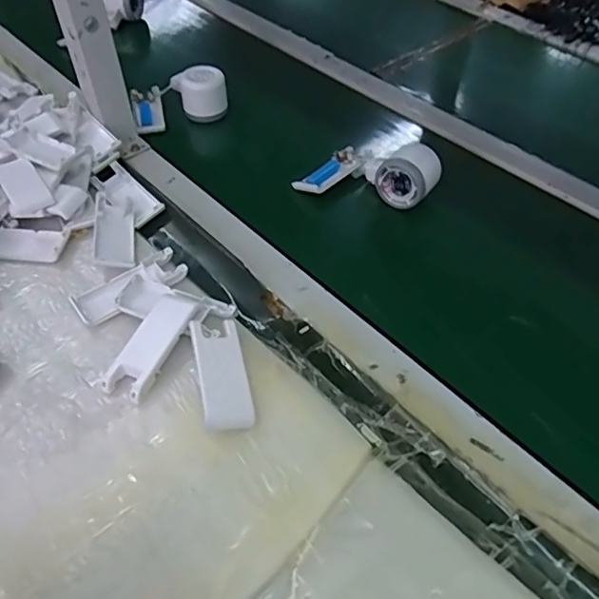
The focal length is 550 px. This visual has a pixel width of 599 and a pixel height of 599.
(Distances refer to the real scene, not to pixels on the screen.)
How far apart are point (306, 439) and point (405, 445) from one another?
7.8 cm

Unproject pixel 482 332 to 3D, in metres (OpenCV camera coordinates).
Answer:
(0.168, 0.030, 0.503)

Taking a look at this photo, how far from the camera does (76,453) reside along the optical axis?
1.355ft

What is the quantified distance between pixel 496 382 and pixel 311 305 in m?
0.178

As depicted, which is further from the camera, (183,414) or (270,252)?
(270,252)

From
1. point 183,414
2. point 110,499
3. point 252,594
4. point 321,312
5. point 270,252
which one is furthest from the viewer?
point 270,252

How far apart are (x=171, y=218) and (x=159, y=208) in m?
0.016

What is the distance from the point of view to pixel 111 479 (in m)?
0.395

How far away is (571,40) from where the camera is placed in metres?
0.883

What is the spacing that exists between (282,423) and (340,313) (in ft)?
0.427

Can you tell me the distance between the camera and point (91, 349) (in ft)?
1.543

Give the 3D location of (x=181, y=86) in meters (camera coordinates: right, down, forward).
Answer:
(-0.156, -0.281, 0.720)

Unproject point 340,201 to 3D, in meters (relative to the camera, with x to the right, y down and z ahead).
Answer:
(0.048, -0.115, 0.638)

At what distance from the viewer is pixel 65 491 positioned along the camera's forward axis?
392 mm

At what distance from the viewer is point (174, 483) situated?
393 mm

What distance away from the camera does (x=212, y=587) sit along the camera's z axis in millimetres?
352

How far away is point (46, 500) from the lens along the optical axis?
1.271 feet

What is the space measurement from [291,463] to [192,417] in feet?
0.277

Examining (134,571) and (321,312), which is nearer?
(134,571)

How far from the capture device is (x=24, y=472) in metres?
0.402

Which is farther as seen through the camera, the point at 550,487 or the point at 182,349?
the point at 182,349

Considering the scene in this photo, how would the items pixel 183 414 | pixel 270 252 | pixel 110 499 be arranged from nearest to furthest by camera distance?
pixel 110 499
pixel 183 414
pixel 270 252

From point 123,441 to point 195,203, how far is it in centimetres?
30.6
